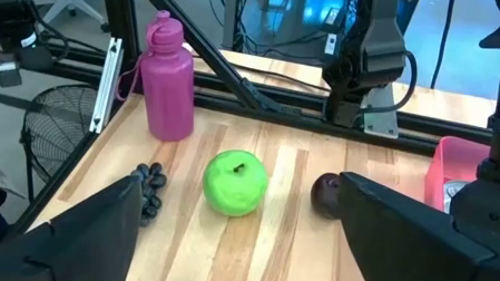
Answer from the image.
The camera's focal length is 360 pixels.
### If an object sitting exactly at the photo's centre swapped places with the pink tray at (461, 153), which way would the pink tray at (461, 153) move, left or right?
left

### With the camera turning rightward, would whatever is at the centre of the current view leave the shot later or earlier than the pink tray at (461, 153)?
earlier

